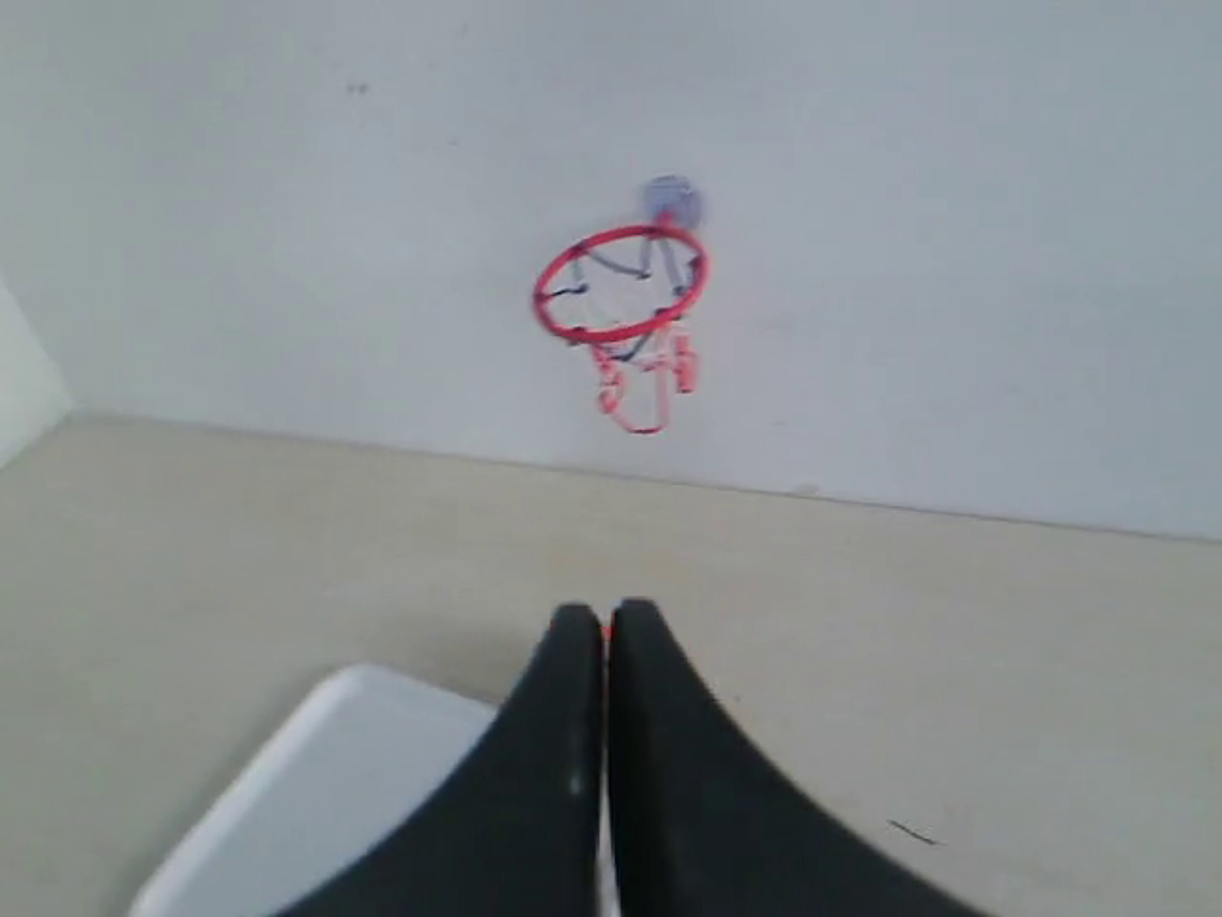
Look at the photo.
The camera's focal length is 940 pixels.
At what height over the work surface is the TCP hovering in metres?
around 0.374 m
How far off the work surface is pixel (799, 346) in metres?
around 0.146 m
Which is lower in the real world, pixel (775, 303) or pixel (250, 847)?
pixel (250, 847)
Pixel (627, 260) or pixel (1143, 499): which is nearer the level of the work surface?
pixel (1143, 499)
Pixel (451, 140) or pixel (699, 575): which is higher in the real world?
pixel (451, 140)
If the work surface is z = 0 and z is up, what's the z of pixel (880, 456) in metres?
around 0.061 m
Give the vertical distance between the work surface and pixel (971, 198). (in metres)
around 0.245 m
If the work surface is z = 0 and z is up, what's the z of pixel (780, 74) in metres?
around 0.319 m
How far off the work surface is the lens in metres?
around 0.466 m
